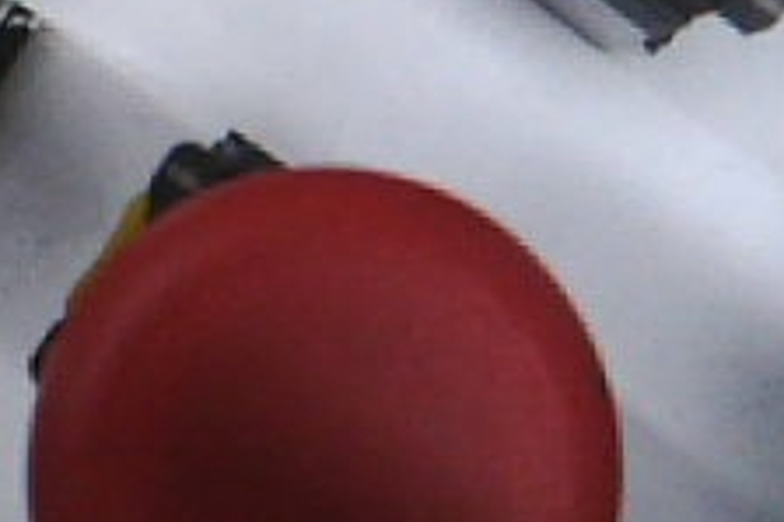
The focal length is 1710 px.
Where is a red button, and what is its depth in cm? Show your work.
Pixel: (327, 467)
Edges: (33, 474), (617, 474)
Span in pixels = 617 − 33 = 584 px
True span ≈ 3.7 cm
Distance = focal length × true span / span in pixels = 1710 × 3.7 / 584 = 10.8 cm
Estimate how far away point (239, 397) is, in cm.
10.8
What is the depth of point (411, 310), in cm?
10.8
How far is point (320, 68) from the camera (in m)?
0.185
